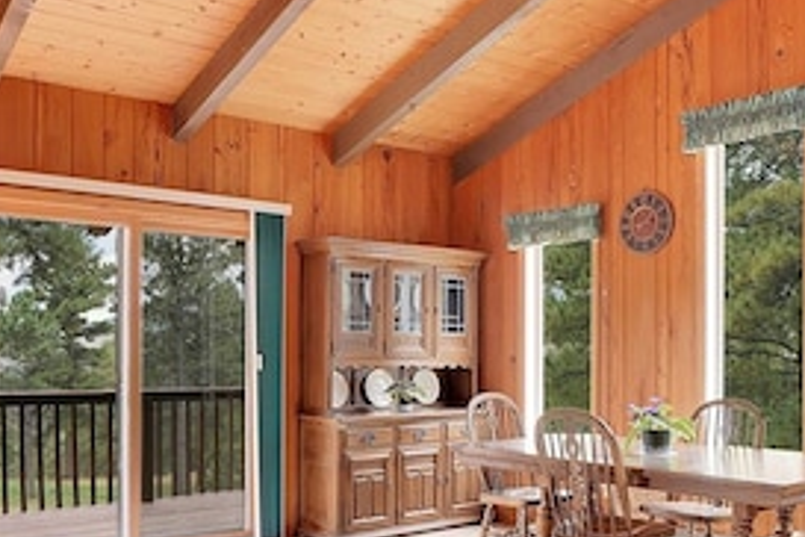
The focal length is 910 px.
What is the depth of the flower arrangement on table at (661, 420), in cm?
430.1
